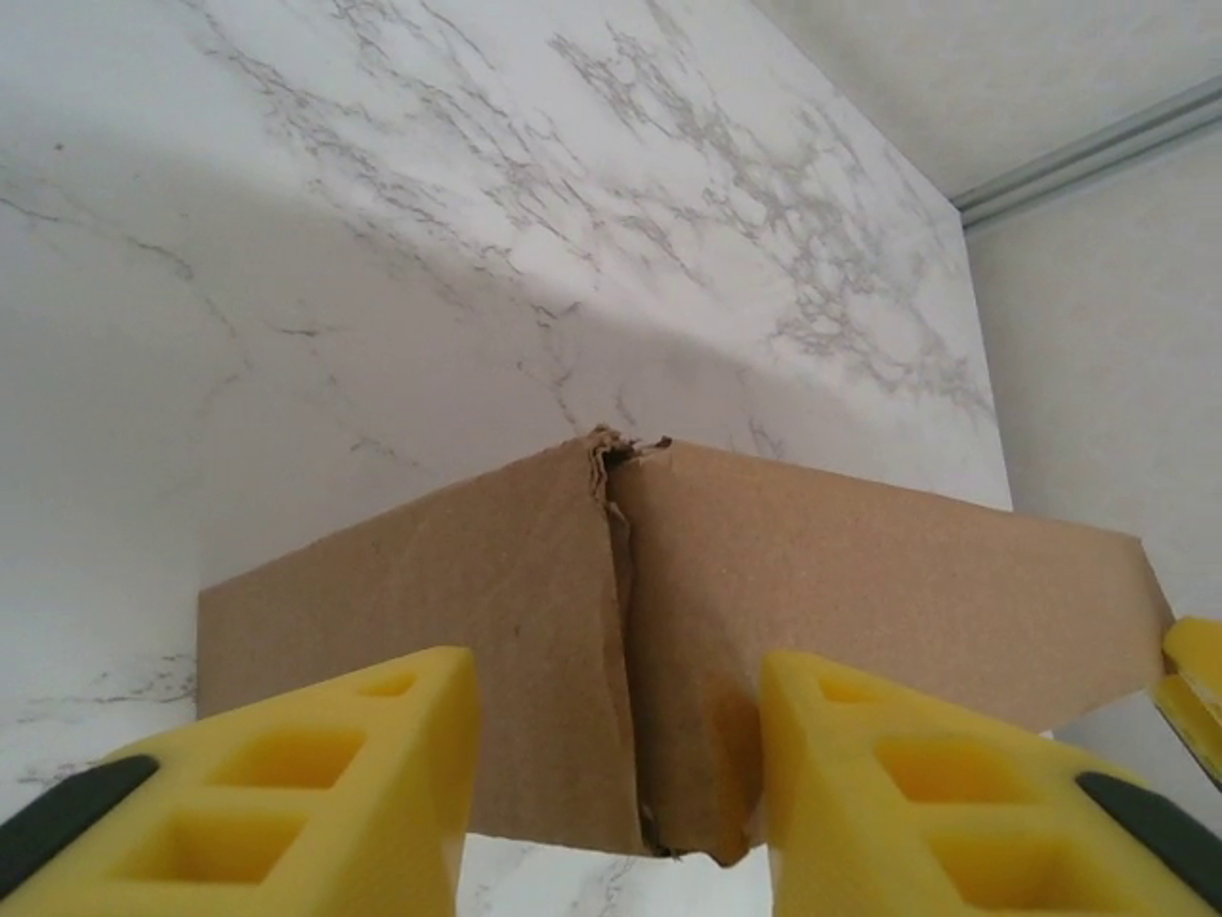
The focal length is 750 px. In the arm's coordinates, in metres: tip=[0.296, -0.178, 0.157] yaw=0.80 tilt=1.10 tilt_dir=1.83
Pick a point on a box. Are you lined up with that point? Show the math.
Box: at (858, 574)
Spot straight below the gripper: (601, 688)
Offset right in the image: about 0.050 m
Offset up in the image: about 0.020 m
Image right, in the arm's axes = (cos(yaw), sin(yaw)) = (cos(0.80), sin(0.80)) = (0.697, 0.717)
Image up, in the arm's axes = (-sin(yaw), cos(yaw)) = (-0.717, 0.697)
Move = offset right * image right + offset up * image up = 0.050 * (0.697, 0.717) + 0.020 * (-0.717, 0.697) = (0.021, 0.050) m
Target = tip + move = (0.296, -0.178) + (0.021, 0.050) = (0.317, -0.128) m
Length of the move = sqrt(0.021^2 + 0.050^2) = 0.054 m
Lined up (within 0.02 m)? 0.054 >= 0.02, so no
